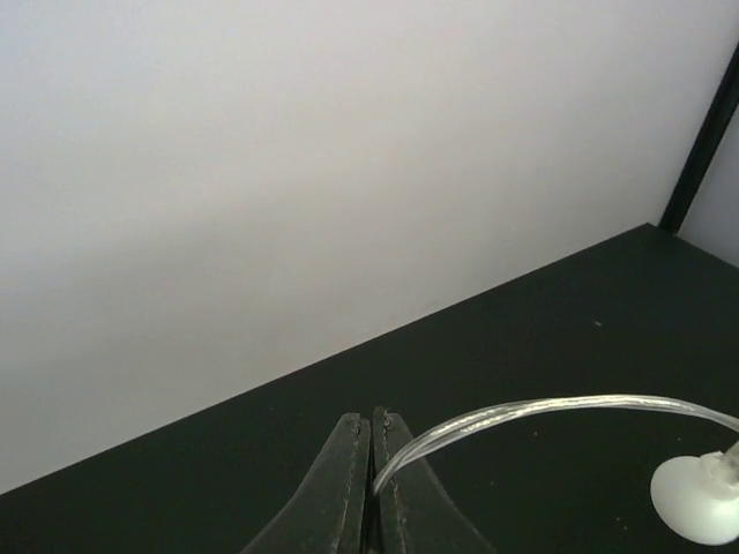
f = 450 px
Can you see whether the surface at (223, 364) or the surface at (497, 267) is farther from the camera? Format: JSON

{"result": "surface at (497, 267)"}

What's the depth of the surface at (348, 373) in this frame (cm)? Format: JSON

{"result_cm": 60.9}

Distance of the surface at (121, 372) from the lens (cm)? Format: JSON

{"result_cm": 48.2}

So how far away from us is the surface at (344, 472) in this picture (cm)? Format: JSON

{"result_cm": 6.7}

